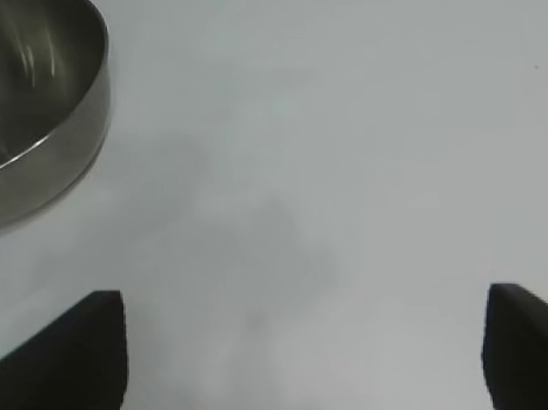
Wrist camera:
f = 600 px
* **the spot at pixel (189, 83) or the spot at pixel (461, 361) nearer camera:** spot at pixel (461, 361)
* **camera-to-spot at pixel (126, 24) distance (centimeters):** 57
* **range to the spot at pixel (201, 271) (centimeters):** 39
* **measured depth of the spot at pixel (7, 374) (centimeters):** 9
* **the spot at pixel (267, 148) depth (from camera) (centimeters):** 46
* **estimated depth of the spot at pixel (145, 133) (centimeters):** 48
